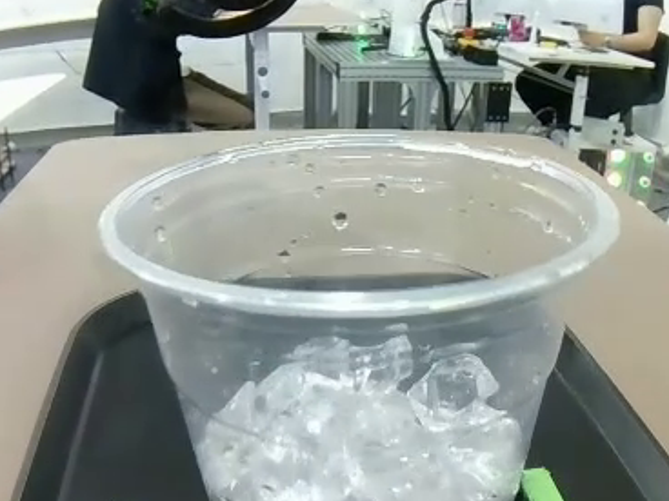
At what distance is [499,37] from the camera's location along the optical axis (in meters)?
2.534

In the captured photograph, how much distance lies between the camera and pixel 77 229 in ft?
1.562

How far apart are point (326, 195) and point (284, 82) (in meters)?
3.686

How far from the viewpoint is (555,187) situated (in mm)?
133

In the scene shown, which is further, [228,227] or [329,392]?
[228,227]

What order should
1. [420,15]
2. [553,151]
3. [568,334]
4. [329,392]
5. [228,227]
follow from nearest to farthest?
[329,392] → [228,227] → [568,334] → [553,151] → [420,15]

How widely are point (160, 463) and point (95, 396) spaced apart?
0.192ft

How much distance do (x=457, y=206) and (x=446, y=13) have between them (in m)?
2.799

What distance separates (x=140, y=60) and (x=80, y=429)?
1848 millimetres

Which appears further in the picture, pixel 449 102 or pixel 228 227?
pixel 449 102

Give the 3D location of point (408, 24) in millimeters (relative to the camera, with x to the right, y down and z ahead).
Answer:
(272, -846, 2341)

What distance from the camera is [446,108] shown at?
2350 millimetres

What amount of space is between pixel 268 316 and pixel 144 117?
210.0 centimetres

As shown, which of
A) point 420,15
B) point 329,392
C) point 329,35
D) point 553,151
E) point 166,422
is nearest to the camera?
point 329,392

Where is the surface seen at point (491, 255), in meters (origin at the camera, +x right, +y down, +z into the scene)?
(0.036, 0.001, 0.149)

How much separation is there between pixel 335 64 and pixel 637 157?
1.406 metres

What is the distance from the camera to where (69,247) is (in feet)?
1.462

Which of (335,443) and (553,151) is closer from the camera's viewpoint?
(335,443)

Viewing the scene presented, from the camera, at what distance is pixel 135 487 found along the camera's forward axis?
0.244 metres

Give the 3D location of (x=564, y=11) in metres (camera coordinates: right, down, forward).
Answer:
(0.844, -0.902, 2.233)

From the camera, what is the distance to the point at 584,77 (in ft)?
7.851

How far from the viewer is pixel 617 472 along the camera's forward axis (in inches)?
10.22

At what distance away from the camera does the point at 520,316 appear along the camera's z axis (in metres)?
0.089
